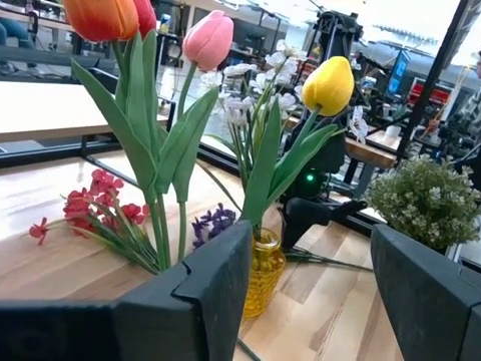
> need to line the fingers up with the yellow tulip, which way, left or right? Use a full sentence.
To bring the tool in line with the yellow tulip, nudge it right.
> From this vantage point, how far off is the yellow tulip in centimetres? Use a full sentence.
The camera is separated from the yellow tulip by 21.3cm.
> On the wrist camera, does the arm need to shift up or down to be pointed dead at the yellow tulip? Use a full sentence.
For the fingers to point right at the yellow tulip, the wrist-cam view says move up.
